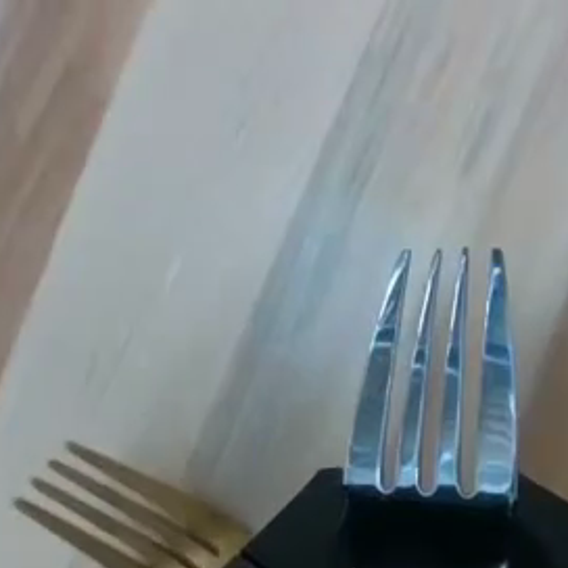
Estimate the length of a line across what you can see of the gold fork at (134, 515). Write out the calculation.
Actual span ≈ 2.0 cm
Endpoints: (100, 562), (158, 483)
Span in the image = √((158 - 100)² + (562 - 483)²) = 98 px
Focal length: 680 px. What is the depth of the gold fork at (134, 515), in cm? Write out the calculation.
Distance = focal length × actual span / span in the image = 680 × 2.0 / 98 = 13.9 cm
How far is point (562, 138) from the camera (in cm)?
12.0
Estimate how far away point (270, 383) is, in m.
0.13
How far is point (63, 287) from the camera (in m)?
0.14
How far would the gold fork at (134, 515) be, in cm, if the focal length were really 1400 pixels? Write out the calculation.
Distance = focal length × actual span / span in the image = 1400 × 2.0 / 98 = 28.6 cm
